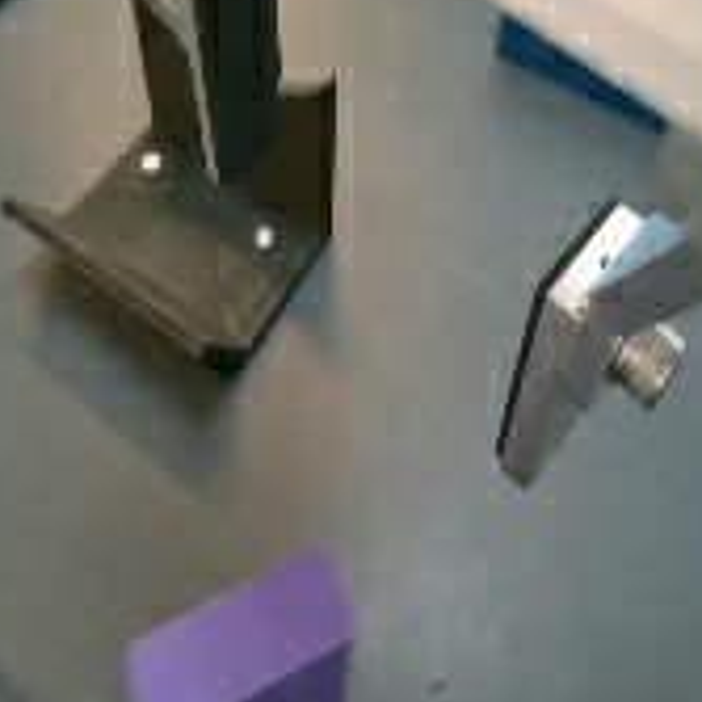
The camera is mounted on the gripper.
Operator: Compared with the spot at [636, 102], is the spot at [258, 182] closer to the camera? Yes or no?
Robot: Yes
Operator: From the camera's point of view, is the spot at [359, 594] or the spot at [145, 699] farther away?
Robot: The spot at [359, 594]
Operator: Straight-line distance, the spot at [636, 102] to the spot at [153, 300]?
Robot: About 30.7 centimetres
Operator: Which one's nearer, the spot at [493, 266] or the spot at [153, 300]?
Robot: The spot at [153, 300]
